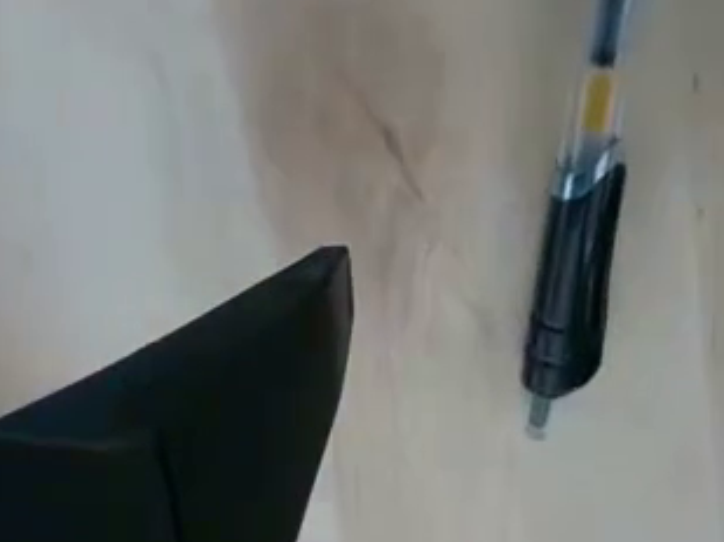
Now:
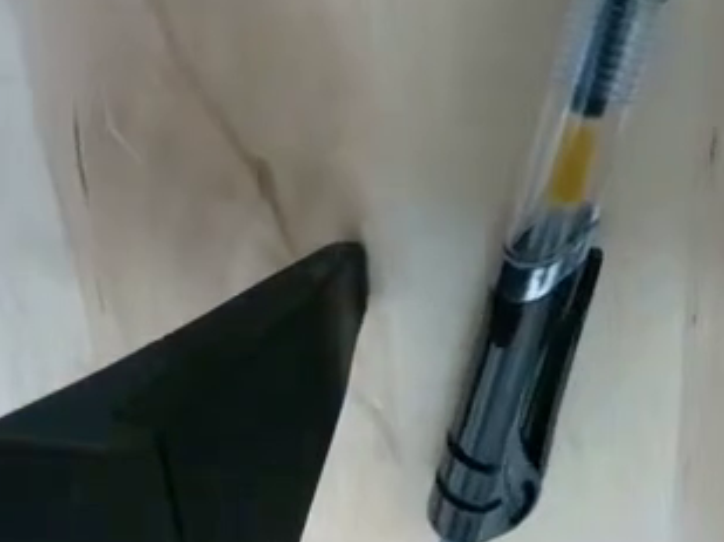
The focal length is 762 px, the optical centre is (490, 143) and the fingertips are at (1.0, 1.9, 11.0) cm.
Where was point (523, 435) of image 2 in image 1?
[584, 307]
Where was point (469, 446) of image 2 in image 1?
[545, 316]
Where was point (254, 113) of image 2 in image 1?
[381, 93]
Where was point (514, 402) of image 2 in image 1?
[575, 279]
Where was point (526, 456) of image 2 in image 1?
[588, 323]
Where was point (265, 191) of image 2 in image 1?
[393, 149]
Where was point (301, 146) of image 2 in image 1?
[416, 115]
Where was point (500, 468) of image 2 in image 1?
[570, 331]
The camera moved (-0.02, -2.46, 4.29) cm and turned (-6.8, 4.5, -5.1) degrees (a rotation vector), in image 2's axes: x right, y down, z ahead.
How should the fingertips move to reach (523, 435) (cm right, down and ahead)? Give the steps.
Match in image 1: (584, 307)
Lens distortion: small
Corrected for the turn = (584, 307) rotated by (6.8, -4.5, 5.1) degrees = (512, 219)
Parallax in y = 219 - 435 = -216 px
Pixels from centre = 219 - 143 = 76 px
Depth = (focal length × move down - pixels from centre × move ahead) / parallax = (762 × (-2.46) - 76 × 4.29) / (-216) = (-1874.52 - 326.04) / (-216) = -2200.56 / (-216) = 10.2 cm
Right of the camera = (x - centre x) × depth / focal length = (523 - 490) × 10.2 / 762 = 0.4 cm
Down from the camera = (y - centre y) × depth / focal length = (435 - 143) × 10.2 / 762 = 3.9 cm
Offset = (right, down, depth) - fingertips = (0.4, 3.9, 10.2) - (1.0, 1.9, 11.0) = (-0.6, 2.0, -0.8) cm
Between the fingers? maybe
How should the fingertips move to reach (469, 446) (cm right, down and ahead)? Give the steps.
Match in image 1: (545, 316)
Lens distortion: small
Corrected for the turn = (545, 316) rotated by (6.8, -4.5, 5.1) degrees = (473, 224)
Parallax in y = 224 - 446 = -222 px
Pixels from centre = 224 - 143 = 81 px
Depth = (focal length × move down - pixels from centre × move ahead) / parallax = (762 × (-2.46) - 81 × 4.29) / (-222) = (-1874.52 - 347.49) / (-222) = -2222.01 / (-222) = 10.0 cm
Right of the camera = (x - centre x) × depth / focal length = (469 - 490) × 10.0 / 762 = -0.3 cm
Down from the camera = (y - centre y) × depth / focal length = (446 - 143) × 10.0 / 762 = 4.0 cm
Offset = (right, down, depth) - fingertips = (-0.3, 4.0, 10.0) - (1.0, 1.9, 11.0) = (-1.3, 2.1, -1.0) cm
Between the fingers? maybe
